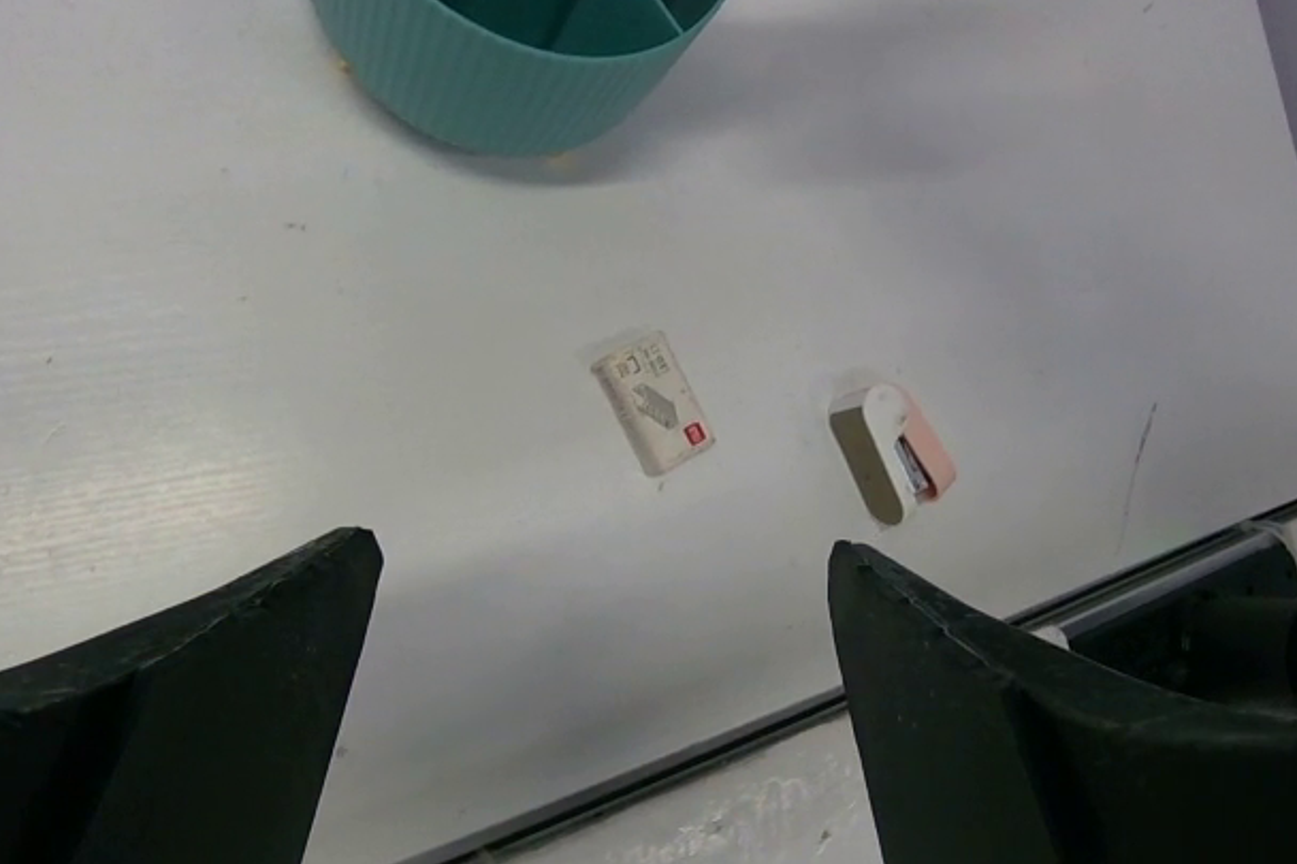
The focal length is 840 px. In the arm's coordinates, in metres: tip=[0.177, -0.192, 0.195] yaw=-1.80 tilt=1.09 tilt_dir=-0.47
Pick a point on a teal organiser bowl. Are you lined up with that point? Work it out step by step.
Teal organiser bowl: pixel (500, 48)
Where the gripper would land if lowered vertically: (409, 575)
Error right in the picture: about 0.003 m
Error up in the picture: about 0.159 m
Picture right, in the arm's axes = (cos(yaw), sin(yaw)) = (cos(-1.80), sin(-1.80)) = (-0.227, -0.974)
Picture up, in the arm's axes = (-sin(yaw), cos(yaw)) = (0.974, -0.227)
Move = error right * picture right + error up * picture up = 0.003 * (-0.227, -0.974) + 0.159 * (0.974, -0.227) = (0.154, -0.039) m
New position = tip + move = (0.177, -0.192) + (0.154, -0.039) = (0.331, -0.231) m
Distance to move = sqrt(0.154^2 + (-0.039)^2) = 0.159 m
Lined up (within 0.02 m)? 0.159 >= 0.02, so no
